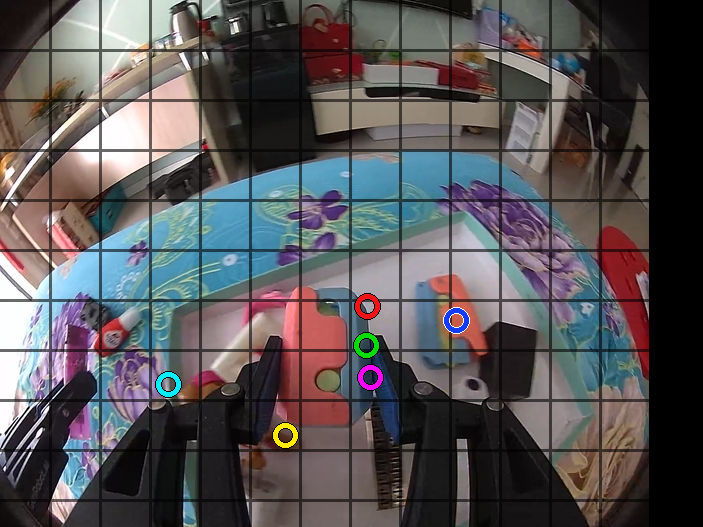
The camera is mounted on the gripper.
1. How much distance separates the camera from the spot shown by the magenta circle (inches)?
4.1
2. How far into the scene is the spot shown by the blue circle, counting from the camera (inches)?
6.3
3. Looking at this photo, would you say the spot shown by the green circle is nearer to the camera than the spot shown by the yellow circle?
yes
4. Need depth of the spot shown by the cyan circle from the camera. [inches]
5.8
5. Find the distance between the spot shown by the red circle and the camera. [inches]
7.8
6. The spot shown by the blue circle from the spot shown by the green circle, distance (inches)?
3.6
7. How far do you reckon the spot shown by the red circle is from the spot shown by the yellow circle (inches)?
4.6
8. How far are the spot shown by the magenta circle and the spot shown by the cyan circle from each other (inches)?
5.8
